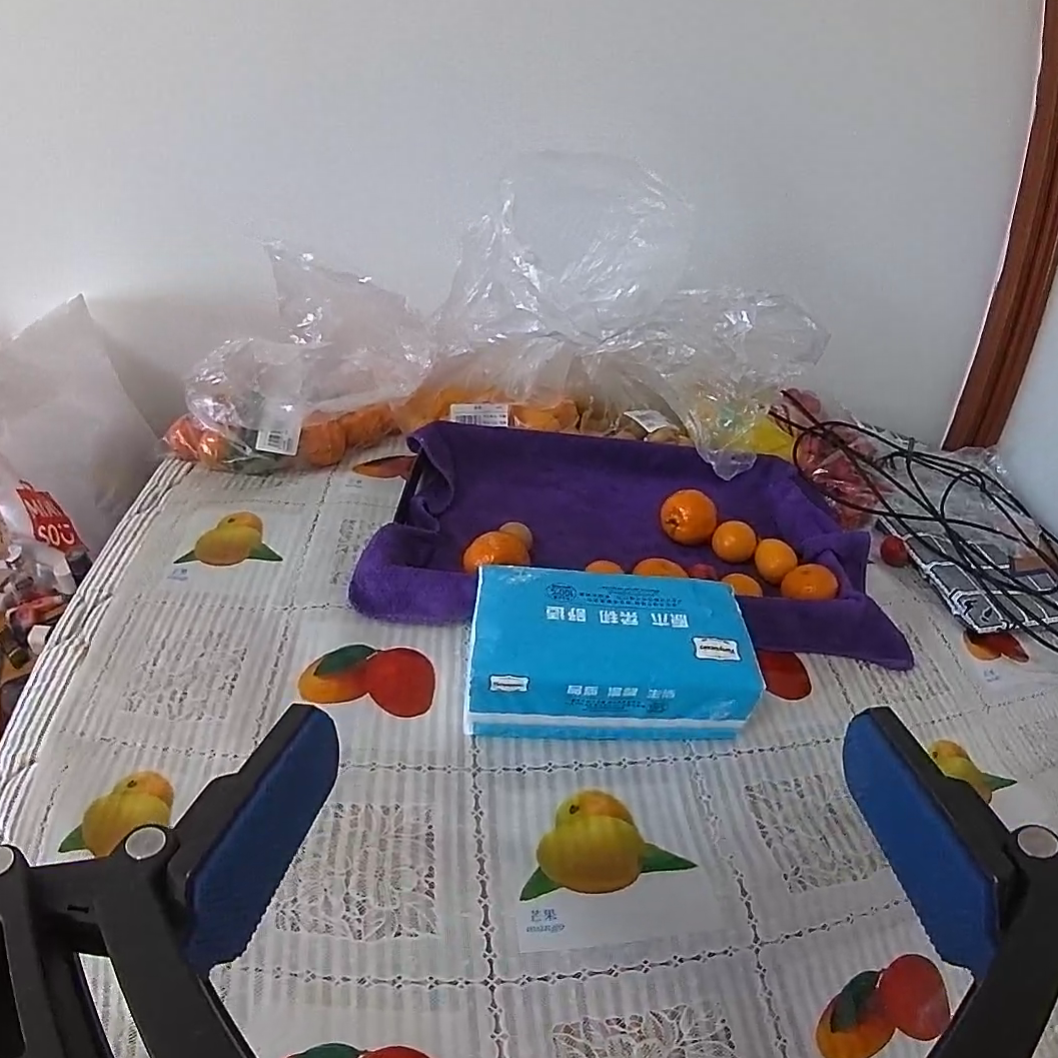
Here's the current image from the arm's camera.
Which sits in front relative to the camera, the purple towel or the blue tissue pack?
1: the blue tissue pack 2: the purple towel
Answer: 1
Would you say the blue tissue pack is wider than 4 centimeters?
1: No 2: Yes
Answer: 2
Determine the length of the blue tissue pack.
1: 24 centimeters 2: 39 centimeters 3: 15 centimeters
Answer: 3
